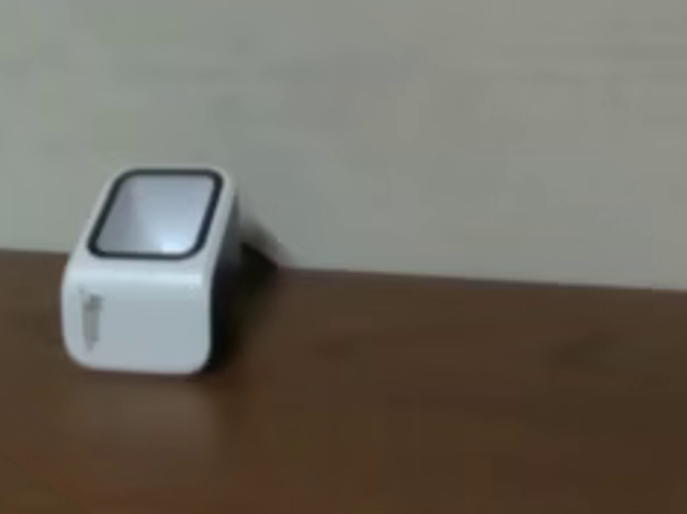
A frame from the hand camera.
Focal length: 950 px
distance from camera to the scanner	53.4 centimetres.
